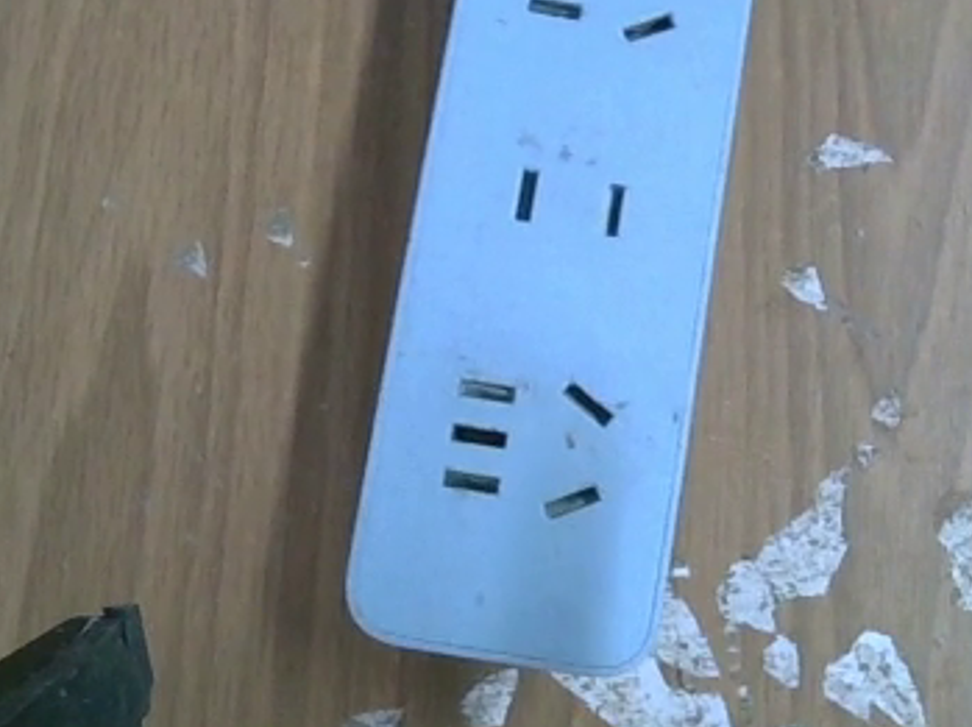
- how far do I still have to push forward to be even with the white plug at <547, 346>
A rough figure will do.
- 6 cm
